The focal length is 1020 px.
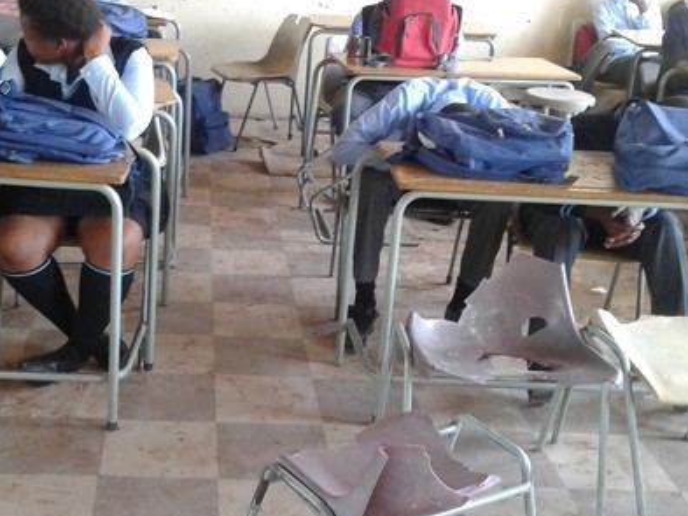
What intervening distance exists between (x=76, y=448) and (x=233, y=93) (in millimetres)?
4263

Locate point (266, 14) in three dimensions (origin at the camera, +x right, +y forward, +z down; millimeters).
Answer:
(-481, 6330, -1522)

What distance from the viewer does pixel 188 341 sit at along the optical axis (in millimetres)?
3159

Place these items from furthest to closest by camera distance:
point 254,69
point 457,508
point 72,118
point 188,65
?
point 254,69, point 188,65, point 72,118, point 457,508

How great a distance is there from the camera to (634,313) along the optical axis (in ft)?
12.2

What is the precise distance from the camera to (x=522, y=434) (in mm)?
2819

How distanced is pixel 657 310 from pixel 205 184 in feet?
8.28

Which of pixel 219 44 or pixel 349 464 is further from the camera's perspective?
pixel 219 44

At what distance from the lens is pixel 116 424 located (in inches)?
103

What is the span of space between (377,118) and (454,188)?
44 centimetres

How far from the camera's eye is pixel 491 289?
241 centimetres

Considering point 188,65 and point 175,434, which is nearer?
point 175,434

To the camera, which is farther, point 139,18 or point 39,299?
point 139,18

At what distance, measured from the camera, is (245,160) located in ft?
18.0

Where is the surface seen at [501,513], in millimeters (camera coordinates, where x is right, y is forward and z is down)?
(363, 2422, 592)

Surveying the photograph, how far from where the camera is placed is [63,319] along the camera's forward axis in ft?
9.25

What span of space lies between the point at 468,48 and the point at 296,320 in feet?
11.7

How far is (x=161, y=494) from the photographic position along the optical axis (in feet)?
7.72

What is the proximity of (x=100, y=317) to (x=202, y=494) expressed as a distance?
63 cm

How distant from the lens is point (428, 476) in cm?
171

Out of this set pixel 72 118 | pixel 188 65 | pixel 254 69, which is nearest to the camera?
pixel 72 118

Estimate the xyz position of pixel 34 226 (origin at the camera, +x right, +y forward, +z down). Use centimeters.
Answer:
(-82, 265, -8)

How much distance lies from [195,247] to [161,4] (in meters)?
2.73
